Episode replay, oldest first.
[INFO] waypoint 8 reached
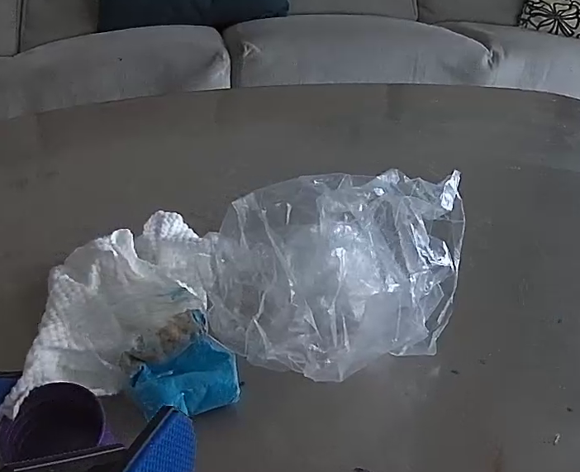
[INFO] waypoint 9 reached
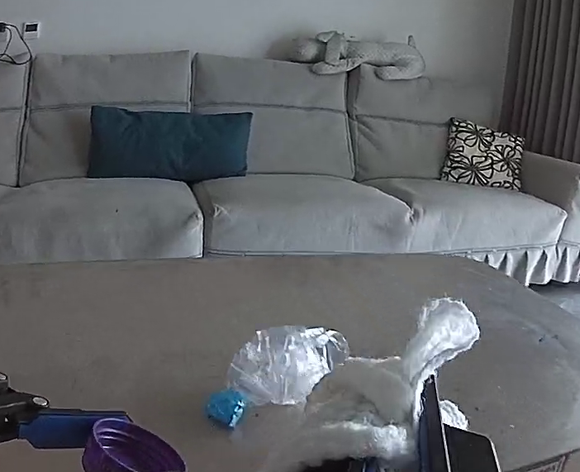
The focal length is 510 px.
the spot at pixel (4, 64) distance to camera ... 1824 mm
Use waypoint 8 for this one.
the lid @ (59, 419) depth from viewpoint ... 181 mm
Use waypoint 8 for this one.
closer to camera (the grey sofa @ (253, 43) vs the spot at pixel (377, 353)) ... the spot at pixel (377, 353)
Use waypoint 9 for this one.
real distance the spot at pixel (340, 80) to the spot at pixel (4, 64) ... 1525 mm
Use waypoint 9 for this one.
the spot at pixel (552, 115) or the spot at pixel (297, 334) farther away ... the spot at pixel (552, 115)
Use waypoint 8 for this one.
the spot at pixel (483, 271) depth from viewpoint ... 290 mm
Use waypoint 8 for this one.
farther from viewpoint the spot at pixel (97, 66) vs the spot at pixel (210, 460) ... the spot at pixel (97, 66)
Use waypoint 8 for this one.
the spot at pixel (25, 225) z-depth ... 363 mm
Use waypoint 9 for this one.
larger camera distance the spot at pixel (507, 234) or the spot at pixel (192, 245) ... the spot at pixel (507, 234)
